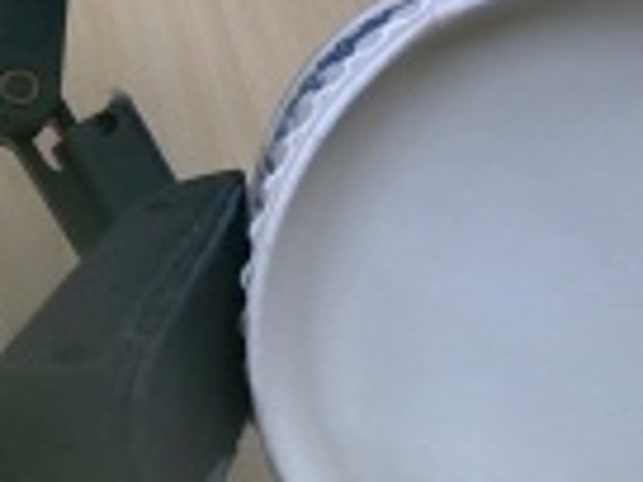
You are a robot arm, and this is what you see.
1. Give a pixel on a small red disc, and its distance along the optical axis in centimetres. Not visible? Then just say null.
null
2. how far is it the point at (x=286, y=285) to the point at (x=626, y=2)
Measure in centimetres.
About 3.5 cm
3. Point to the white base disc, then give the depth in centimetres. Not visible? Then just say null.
(x=607, y=323), 8.4 cm
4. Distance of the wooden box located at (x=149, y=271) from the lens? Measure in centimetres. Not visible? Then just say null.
null
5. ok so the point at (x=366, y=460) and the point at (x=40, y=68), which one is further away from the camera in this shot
The point at (x=40, y=68)
